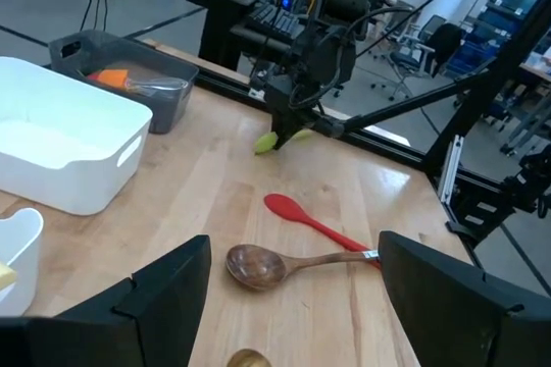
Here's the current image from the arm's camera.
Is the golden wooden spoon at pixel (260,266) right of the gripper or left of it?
Left.

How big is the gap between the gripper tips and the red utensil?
Around 36.4 cm.

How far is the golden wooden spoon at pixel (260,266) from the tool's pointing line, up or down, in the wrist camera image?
Down 14.0 cm.

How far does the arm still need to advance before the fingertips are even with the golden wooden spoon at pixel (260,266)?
Around 19.8 cm.

